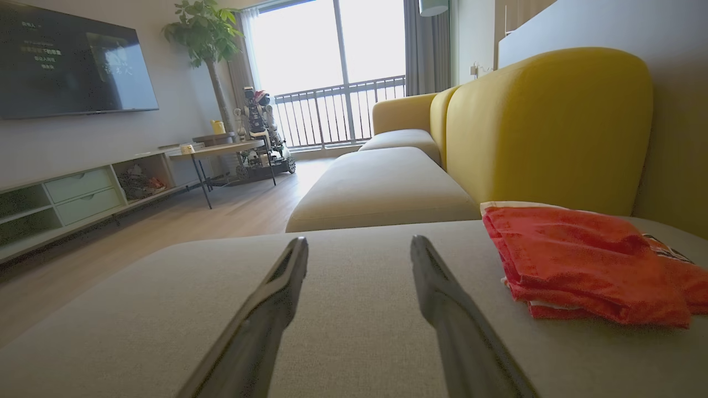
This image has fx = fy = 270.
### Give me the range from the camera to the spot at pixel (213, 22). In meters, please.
Roughly 3.02 meters.

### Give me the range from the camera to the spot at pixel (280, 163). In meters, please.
Roughly 3.22 meters.

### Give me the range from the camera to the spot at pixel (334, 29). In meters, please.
Roughly 3.77 meters.

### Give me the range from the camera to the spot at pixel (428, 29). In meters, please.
Roughly 3.32 meters.

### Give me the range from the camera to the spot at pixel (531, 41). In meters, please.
Roughly 1.13 meters.

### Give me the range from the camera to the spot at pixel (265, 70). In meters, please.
Roughly 4.11 meters.

